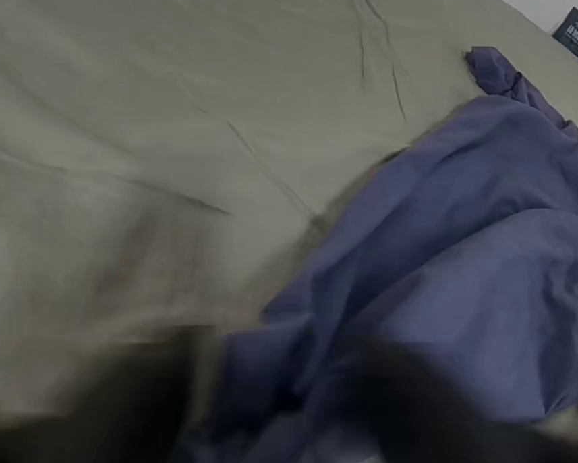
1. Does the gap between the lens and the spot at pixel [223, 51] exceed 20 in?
No.
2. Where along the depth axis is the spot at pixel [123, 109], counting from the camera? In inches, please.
Approx. 7.8 in.
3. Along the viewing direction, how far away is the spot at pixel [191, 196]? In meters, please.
Approx. 0.192 m.
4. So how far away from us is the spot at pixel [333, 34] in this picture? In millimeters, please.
Approx. 320 mm.
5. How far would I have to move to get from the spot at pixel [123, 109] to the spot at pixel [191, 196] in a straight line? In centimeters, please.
Approx. 6.8 cm.
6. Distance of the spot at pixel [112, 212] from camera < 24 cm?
Yes.
